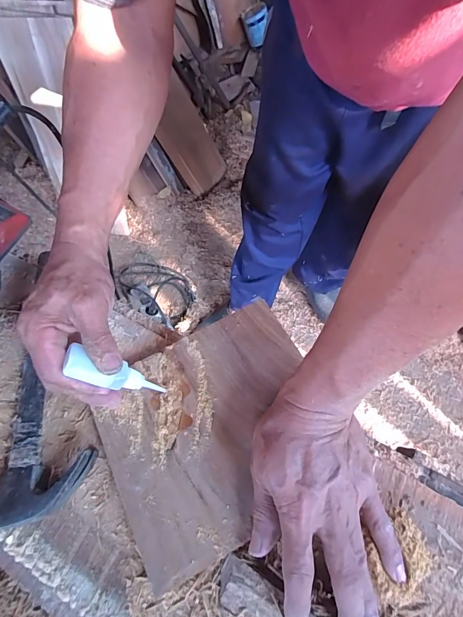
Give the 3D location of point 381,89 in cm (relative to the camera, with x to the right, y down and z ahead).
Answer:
(14.1, -20.6, 32.6)

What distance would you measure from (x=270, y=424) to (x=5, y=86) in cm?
122.0

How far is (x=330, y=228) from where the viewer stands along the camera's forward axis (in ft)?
2.720

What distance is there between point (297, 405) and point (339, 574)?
0.110 meters

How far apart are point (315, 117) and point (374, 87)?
20.6cm

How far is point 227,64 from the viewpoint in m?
1.556

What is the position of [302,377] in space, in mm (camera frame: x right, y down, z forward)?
(53, 51, 258)

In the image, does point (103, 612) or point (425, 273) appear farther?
point (103, 612)

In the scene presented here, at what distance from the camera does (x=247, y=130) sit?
1443mm

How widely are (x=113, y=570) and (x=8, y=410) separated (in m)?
0.183

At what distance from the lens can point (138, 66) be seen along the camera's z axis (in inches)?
12.17

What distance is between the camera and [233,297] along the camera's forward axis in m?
0.971

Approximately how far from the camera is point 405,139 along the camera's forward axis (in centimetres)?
52.1

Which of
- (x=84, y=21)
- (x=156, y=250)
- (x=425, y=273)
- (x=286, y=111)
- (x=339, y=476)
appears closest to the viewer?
(x=425, y=273)

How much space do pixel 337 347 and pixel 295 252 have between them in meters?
0.644

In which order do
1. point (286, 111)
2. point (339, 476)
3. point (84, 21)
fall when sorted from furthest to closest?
point (286, 111) > point (84, 21) > point (339, 476)

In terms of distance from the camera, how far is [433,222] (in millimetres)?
154

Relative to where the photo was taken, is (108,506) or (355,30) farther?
(108,506)

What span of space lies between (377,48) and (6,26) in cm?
96.3

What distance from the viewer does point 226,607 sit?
0.263 metres

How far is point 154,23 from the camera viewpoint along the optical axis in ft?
1.014

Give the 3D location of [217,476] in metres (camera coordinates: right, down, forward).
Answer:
(-0.012, 0.142, 0.294)

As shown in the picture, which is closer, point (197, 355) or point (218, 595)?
point (218, 595)
